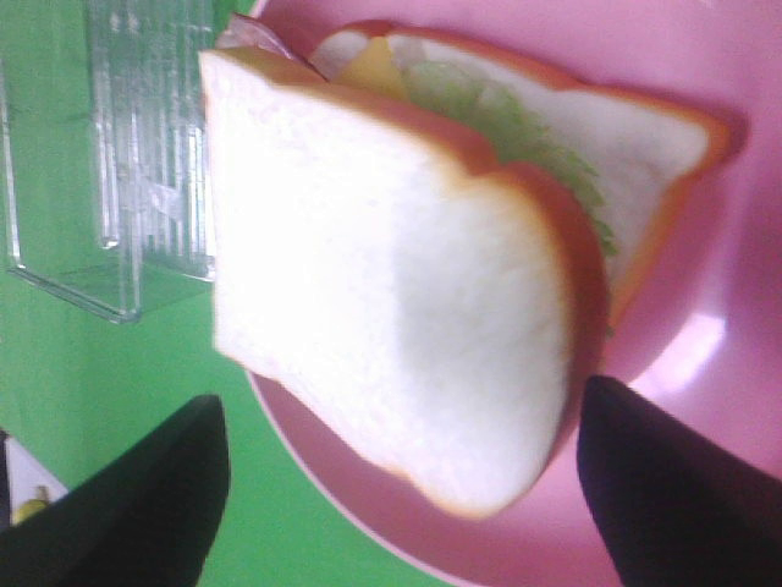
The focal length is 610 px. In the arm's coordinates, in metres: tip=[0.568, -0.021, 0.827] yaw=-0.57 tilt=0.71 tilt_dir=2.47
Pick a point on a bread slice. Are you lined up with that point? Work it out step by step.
Bread slice: pixel (411, 280)
Going straight down, the gripper lands at: (475, 375)
Offset right in the picture ~ -0.019 m
Offset up in the picture ~ 0.020 m
Picture right, in the arm's axes = (cos(yaw), sin(yaw)) = (cos(-0.57), sin(-0.57)) = (0.842, -0.540)
Picture up, in the arm's axes = (-sin(yaw), cos(yaw)) = (0.540, 0.842)
Move = offset right * picture right + offset up * picture up = -0.019 * (0.842, -0.540) + 0.020 * (0.540, 0.842) = (-0.005, 0.027) m
New position = tip + move = (0.568, -0.021) + (-0.005, 0.027) = (0.563, 0.006) m
Distance to move = sqrt((-0.005)**2 + 0.027**2) = 0.027 m
Lined up (within 0.02 m)? 0.027 >= 0.02, so no
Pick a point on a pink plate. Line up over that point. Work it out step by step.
Pink plate: pixel (697, 343)
Going straight down, the gripper lands at: (475, 375)
Offset right in the picture ~ 0.035 m
Offset up in the picture ~ 0.002 m
Picture right, in the arm's axes = (cos(yaw), sin(yaw)) = (cos(-0.57), sin(-0.57)) = (0.842, -0.540)
Picture up, in the arm's axes = (-sin(yaw), cos(yaw)) = (0.540, 0.842)
Move = offset right * picture right + offset up * picture up = 0.035 * (0.842, -0.540) + 0.002 * (0.540, 0.842) = (0.031, -0.017) m
New position = tip + move = (0.568, -0.021) + (0.031, -0.017) = (0.599, -0.038) m
Distance to move = sqrt(0.031**2 + (-0.017)**2) = 0.035 m
Lined up already (within 0.02 m)? 0.035 >= 0.02, so no
